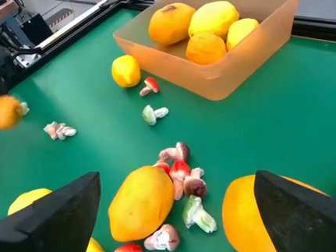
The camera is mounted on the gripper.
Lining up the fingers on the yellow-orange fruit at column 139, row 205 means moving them 0.026 m to the left and 0.082 m down.
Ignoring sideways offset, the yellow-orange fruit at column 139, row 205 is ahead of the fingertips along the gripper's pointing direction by 0.102 m.
